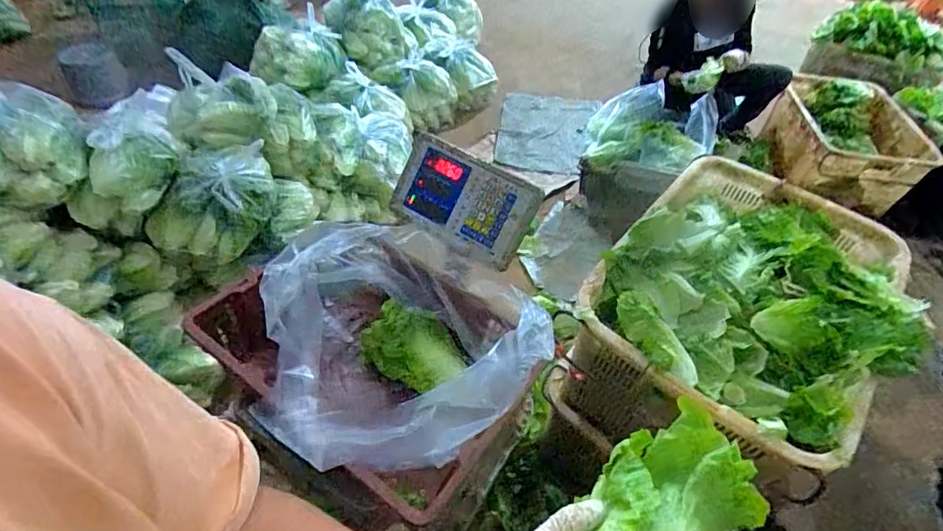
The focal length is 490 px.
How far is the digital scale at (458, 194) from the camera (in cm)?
81.6
